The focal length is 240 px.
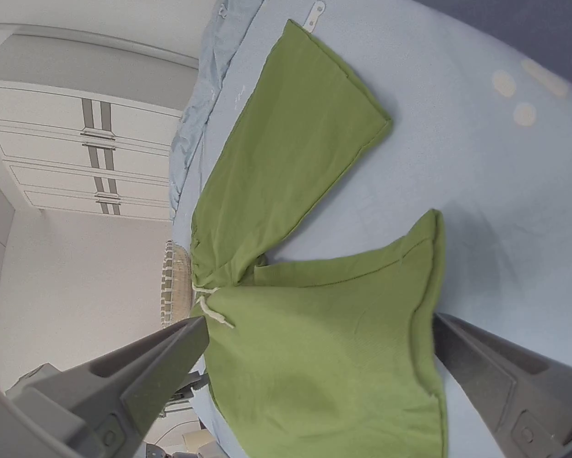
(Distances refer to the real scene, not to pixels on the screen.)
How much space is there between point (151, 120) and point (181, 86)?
29.8cm

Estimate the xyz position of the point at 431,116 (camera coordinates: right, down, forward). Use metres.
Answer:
(0.077, -0.059, 0.103)

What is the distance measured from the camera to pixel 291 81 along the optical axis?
23.2 cm

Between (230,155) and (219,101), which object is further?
(219,101)

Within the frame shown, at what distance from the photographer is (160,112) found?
4.070ft

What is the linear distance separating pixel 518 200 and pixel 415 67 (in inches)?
3.83

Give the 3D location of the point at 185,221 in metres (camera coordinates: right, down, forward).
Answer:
(-0.387, -0.023, 0.887)

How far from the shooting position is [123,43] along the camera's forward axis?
113.6 cm

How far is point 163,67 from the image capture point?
1.309m

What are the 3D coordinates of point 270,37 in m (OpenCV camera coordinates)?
(-0.033, -0.311, 0.317)

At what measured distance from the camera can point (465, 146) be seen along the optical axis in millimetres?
88

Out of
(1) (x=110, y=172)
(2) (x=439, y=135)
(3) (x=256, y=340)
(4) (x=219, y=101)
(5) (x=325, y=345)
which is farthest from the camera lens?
(1) (x=110, y=172)

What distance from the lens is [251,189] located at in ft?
0.970

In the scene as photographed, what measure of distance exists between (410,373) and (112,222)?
2.896 metres

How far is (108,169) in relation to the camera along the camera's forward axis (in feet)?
5.191

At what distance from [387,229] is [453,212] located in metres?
0.040

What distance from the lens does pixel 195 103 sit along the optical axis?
2.292 feet

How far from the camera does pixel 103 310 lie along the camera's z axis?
8.880 feet

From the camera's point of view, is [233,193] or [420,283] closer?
[420,283]

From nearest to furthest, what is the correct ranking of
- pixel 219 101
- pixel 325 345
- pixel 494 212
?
pixel 494 212
pixel 325 345
pixel 219 101

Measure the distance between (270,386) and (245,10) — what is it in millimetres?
697

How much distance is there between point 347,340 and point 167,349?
0.277 feet

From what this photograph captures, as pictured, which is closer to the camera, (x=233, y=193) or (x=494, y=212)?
(x=494, y=212)
